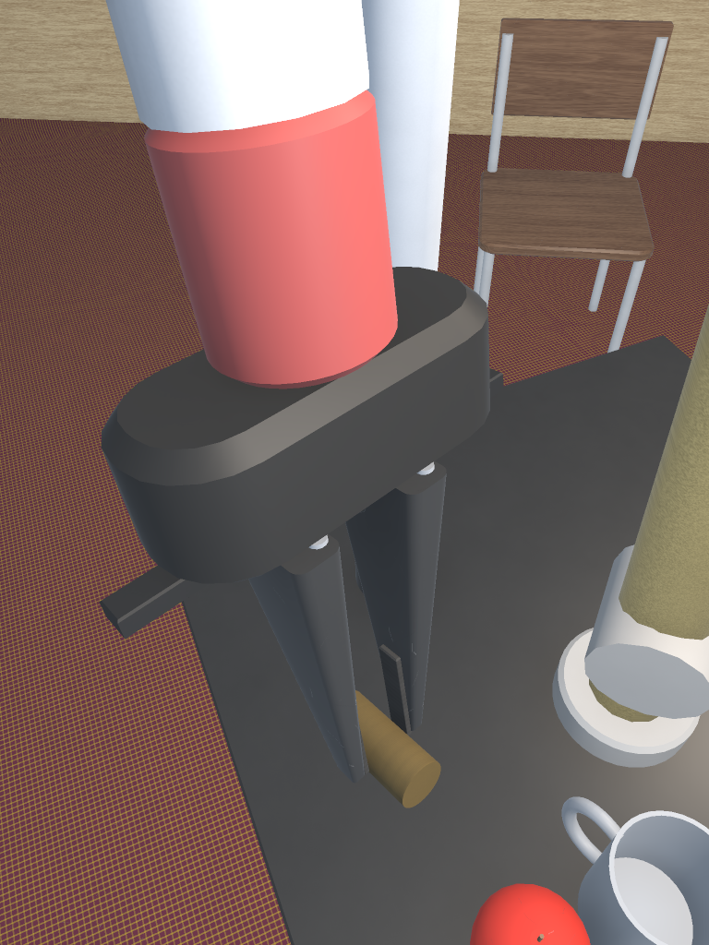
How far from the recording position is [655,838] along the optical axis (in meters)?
0.51

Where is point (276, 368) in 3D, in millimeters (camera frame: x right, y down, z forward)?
(-15, -20, 145)

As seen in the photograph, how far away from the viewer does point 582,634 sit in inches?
25.03

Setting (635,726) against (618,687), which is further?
(635,726)

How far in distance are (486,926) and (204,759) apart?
1159 millimetres

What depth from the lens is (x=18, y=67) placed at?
3.40 meters

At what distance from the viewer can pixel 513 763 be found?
0.60m

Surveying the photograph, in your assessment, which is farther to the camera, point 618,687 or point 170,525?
point 618,687

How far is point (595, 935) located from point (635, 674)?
17.2 cm

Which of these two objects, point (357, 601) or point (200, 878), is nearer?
point (357, 601)

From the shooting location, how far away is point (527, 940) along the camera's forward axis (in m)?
0.46

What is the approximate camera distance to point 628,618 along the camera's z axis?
50.7 centimetres

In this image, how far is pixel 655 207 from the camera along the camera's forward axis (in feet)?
9.56

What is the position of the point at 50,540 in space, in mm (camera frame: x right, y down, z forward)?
(-766, 171, 1906)

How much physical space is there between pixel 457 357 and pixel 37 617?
1.80m

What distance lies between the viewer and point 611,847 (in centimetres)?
46.6

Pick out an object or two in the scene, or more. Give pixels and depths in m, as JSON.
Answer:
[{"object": "cylinder", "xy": [395, 756], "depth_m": 0.249}]

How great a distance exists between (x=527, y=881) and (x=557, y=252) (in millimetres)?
1664
